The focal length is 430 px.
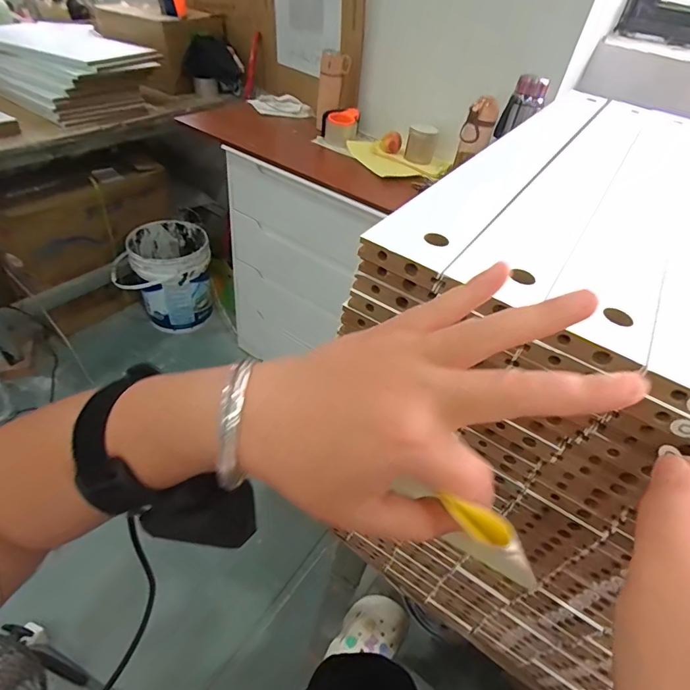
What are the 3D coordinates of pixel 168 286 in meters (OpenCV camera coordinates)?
(-0.678, -0.224, 1.662)

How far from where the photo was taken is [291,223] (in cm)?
136.6

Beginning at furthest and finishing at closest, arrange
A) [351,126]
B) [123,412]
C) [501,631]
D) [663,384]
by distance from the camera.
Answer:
[351,126] → [501,631] → [123,412] → [663,384]

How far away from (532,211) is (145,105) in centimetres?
148.1

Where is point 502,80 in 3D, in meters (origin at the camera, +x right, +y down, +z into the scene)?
(0.459, -0.772, 1.265)

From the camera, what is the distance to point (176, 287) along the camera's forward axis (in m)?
1.685

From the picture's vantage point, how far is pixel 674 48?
3.670 feet

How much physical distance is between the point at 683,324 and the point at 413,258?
138 mm

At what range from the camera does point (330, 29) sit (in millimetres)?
1383

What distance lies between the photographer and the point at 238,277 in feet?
4.872

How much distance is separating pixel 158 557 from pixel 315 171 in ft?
3.902

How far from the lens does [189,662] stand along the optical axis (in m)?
1.075

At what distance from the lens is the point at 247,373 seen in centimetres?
18.8

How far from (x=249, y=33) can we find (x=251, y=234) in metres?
0.794

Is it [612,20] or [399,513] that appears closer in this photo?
[399,513]

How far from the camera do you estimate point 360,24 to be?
1226 mm

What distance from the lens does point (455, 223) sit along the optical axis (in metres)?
0.262

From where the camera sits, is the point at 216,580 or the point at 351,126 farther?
the point at 351,126

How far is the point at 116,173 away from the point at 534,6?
1367 mm

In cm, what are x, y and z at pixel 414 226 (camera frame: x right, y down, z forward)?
(4.1, -6.9, 25.3)

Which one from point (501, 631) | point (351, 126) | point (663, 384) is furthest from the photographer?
point (351, 126)

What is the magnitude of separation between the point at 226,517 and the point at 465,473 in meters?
0.145
